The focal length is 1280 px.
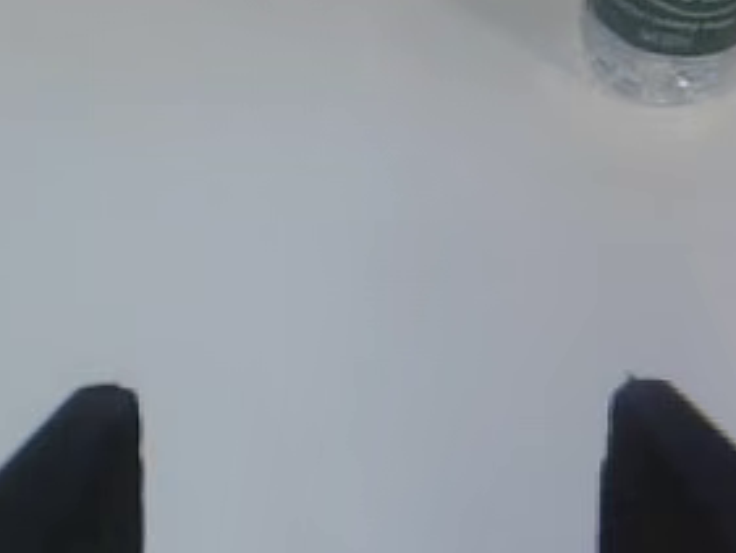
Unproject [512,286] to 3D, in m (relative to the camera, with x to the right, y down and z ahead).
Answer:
(0.047, 0.003, 0.421)

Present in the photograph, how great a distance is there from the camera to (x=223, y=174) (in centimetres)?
44.4

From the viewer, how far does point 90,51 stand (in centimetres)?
47.5

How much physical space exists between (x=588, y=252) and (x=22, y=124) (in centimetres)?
20.3

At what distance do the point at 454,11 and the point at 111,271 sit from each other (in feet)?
0.549

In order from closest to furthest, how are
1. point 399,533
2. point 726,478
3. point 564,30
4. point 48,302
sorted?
point 726,478 → point 399,533 → point 48,302 → point 564,30

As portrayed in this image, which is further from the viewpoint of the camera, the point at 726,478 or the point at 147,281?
the point at 147,281

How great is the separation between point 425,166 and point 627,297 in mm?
82

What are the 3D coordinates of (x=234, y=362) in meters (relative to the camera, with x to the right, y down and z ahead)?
(-0.041, 0.027, 0.404)

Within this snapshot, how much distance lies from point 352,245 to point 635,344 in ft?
0.315

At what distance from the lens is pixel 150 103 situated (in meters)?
0.461

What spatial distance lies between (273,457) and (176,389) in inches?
1.49

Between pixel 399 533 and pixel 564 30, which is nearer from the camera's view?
pixel 399 533

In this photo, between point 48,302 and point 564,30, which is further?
point 564,30

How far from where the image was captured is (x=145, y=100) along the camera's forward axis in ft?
1.516

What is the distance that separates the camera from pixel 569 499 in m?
0.382

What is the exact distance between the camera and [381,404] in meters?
0.397

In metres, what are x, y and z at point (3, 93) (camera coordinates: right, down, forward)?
(-0.133, -0.067, 0.463)

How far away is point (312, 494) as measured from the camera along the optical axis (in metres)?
0.381

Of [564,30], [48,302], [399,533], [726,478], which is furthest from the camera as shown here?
[564,30]

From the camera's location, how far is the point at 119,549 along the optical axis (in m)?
0.112

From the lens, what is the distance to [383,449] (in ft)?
1.276

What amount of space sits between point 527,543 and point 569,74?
0.590ft
